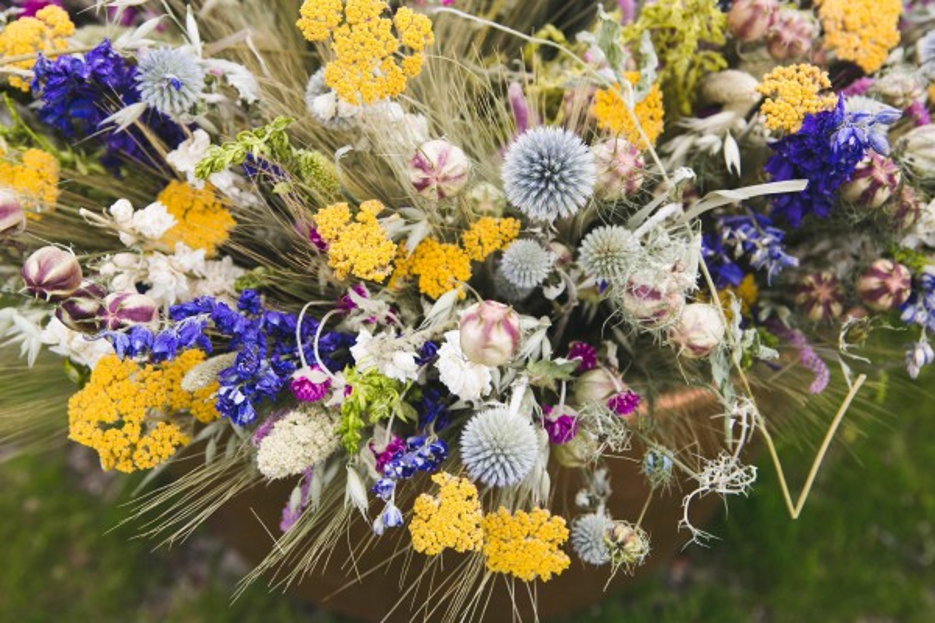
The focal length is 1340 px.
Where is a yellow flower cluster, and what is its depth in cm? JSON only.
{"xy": [137, 410], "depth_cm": 56.7}
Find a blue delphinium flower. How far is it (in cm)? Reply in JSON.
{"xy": [97, 102], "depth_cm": 59.8}
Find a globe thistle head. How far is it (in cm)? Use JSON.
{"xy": [549, 173], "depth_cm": 54.6}
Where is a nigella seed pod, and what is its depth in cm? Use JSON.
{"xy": [490, 334], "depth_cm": 52.3}
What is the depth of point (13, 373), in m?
0.641
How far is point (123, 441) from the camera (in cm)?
56.6
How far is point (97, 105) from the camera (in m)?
0.594
